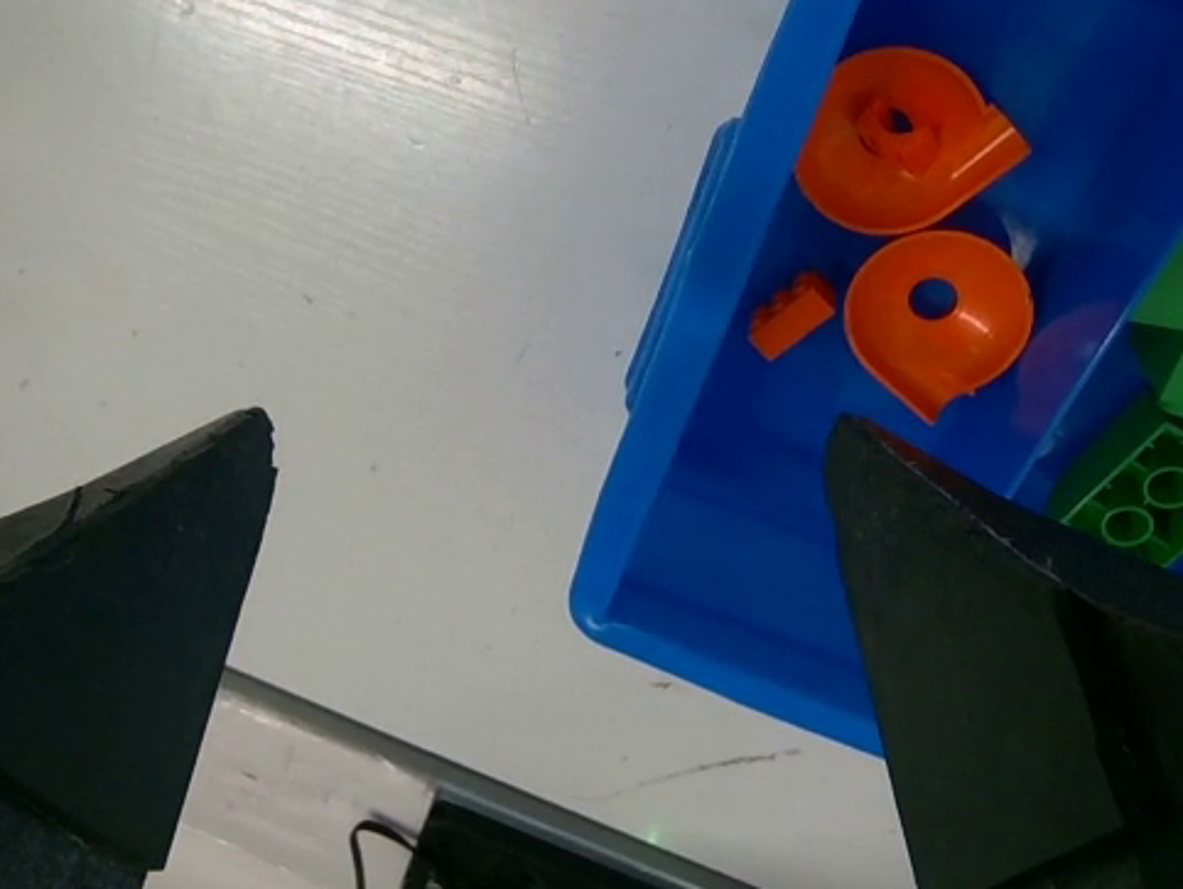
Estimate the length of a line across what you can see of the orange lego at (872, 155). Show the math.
Physical size ≈ 4.8 cm
Endpoints: (810, 202), (971, 81)
Size in pixels = sqrt((971 - 810)^2 + (202 - 81)^2) = 201 px
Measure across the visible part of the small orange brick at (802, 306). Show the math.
Physical size ≈ 2.6 cm
Endpoints: (756, 345), (828, 286)
Size in pixels = sqrt((828 - 756)^2 + (345 - 286)^2) = 93 px
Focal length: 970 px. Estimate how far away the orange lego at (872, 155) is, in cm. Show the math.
Distance = focal length * physical size / size in pixels = 970 * 4.8 / 201 = 23.2 cm
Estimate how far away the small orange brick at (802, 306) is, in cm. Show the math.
Distance = focal length * physical size / size in pixels = 970 * 2.6 / 93 = 27.1 cm
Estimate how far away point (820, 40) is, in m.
0.175
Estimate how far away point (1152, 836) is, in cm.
6.6
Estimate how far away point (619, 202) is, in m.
0.285
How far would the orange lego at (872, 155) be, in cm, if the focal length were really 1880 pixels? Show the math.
Distance = focal length * physical size / size in pixels = 1880 * 4.8 / 201 = 44.9 cm
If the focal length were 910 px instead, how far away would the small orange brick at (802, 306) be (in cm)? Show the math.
Distance = focal length * physical size / size in pixels = 910 * 2.6 / 93 = 25.4 cm
